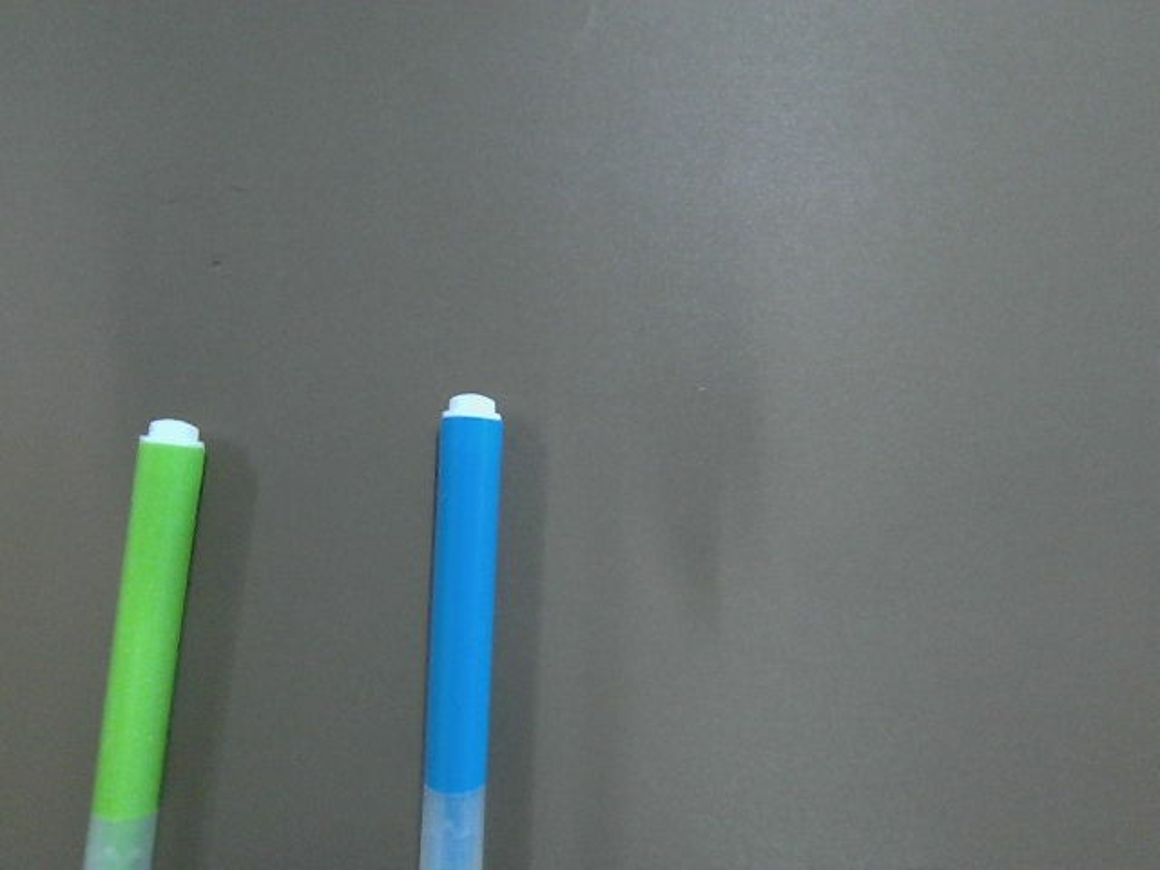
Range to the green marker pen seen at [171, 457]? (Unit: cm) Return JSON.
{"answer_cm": 20.9}
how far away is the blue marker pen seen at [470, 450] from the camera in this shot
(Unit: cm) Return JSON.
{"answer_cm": 21.1}
